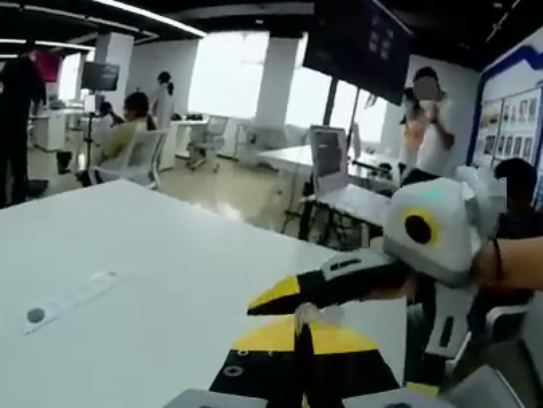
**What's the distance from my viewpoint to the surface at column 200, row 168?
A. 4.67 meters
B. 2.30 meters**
A

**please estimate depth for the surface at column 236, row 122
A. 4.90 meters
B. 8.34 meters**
A

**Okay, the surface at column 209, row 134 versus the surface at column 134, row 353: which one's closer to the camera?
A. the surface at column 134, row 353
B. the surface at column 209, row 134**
A

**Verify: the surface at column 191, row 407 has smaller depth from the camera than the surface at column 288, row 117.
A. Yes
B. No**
A

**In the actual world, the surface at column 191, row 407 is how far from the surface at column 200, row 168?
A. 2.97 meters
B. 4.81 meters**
B

